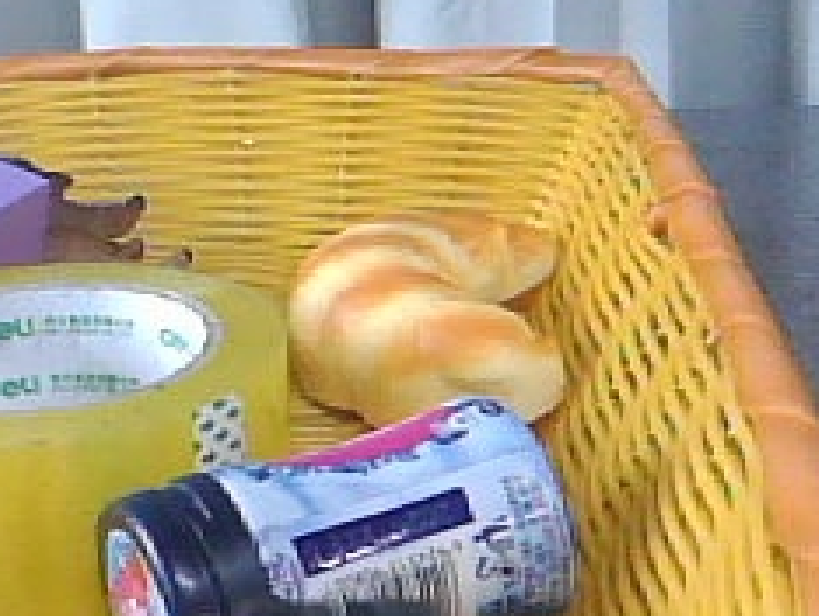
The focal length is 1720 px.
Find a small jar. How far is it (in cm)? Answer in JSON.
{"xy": [442, 512], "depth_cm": 32.3}
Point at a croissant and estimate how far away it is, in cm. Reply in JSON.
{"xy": [397, 313], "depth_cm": 42.8}
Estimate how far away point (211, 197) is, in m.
0.567
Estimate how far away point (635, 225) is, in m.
0.443
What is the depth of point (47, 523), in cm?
33.3
